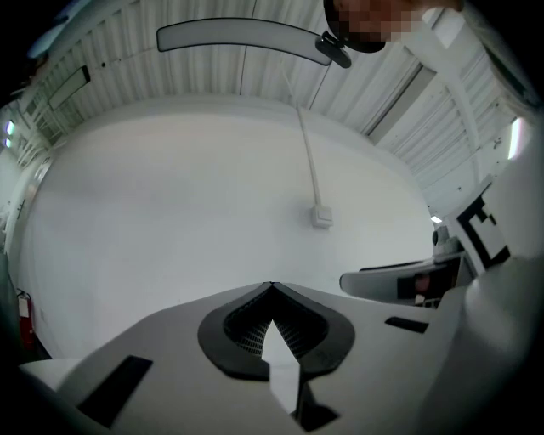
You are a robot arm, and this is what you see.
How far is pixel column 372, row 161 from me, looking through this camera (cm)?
Depth: 95.0 cm.

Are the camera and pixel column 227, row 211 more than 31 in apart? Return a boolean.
False

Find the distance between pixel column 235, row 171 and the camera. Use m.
I'd say 0.558 m.

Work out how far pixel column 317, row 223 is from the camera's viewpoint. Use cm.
50.3 cm or so.

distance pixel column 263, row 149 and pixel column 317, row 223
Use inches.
It's about 19.2 in.

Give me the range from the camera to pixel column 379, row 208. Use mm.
It's roughly 698 mm from the lens.

